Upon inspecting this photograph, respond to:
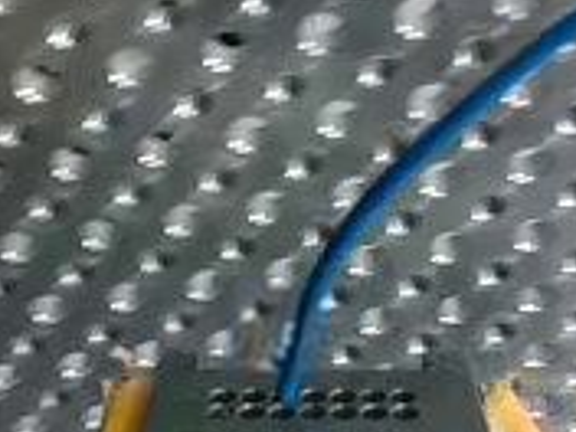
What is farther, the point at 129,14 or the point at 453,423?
the point at 129,14

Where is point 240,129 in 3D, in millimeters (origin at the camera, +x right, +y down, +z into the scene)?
(-10, -19, 215)

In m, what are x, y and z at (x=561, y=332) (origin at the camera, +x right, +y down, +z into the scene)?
(0.070, 0.030, 0.251)

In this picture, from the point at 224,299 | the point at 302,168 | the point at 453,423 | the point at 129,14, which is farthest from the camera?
the point at 224,299

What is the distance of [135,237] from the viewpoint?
0.231m

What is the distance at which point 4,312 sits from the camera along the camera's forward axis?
245 mm

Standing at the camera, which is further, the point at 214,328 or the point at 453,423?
the point at 214,328

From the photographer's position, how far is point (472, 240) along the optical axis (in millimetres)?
234

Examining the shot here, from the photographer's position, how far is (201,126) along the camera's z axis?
21.5 centimetres

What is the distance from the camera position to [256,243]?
0.765 feet

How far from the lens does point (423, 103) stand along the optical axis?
212mm

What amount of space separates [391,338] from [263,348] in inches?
1.30

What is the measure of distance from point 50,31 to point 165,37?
0.075 feet

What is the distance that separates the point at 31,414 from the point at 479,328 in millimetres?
123

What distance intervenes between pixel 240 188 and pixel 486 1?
0.067 m

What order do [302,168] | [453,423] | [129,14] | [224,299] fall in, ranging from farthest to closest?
[224,299] > [302,168] > [129,14] > [453,423]

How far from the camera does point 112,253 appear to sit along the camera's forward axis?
23.4 cm

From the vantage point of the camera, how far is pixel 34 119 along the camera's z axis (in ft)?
0.699

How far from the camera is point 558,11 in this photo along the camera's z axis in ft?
0.657

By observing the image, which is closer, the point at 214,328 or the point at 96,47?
the point at 96,47

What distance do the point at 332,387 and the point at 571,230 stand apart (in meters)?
0.130

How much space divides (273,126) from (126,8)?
0.039 metres

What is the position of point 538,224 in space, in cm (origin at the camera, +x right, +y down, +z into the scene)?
(5.9, 0.2, 23.1)
